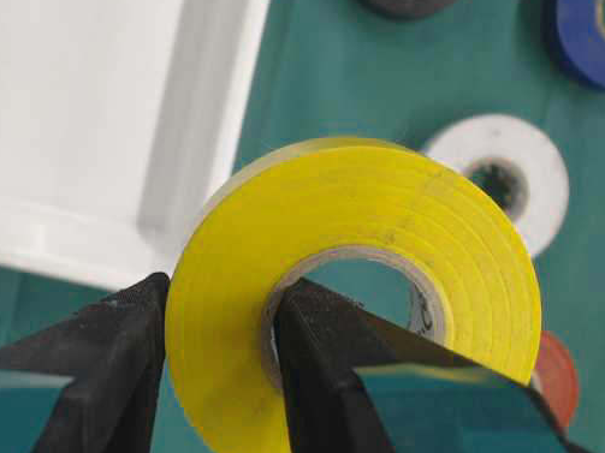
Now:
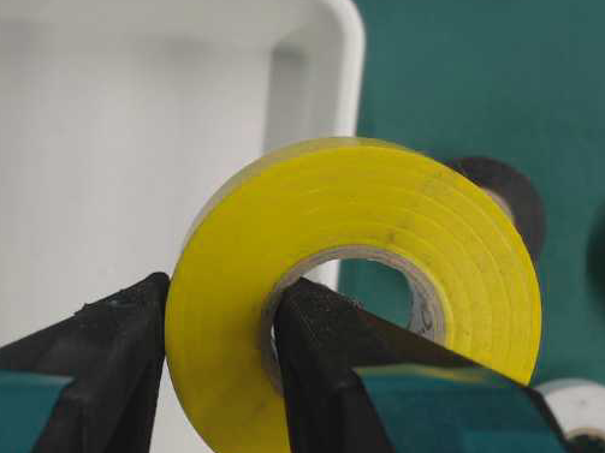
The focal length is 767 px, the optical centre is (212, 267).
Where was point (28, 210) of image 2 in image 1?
out of view
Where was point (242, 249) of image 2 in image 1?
moved
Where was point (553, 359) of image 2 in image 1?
[477, 98]
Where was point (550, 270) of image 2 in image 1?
[486, 8]
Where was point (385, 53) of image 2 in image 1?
out of view
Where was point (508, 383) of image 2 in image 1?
on the gripper
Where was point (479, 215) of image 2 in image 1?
moved
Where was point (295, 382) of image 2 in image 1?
on the gripper
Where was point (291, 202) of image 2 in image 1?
moved
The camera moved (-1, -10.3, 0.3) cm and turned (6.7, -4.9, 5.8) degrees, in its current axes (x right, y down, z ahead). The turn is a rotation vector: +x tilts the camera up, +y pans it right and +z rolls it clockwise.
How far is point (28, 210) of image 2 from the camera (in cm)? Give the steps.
In image 1: out of view, so can't triangulate
Depth ≈ 39.8 cm
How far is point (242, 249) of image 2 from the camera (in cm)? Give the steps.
In image 1: it moved, so can't triangulate
Depth ≈ 14.0 cm
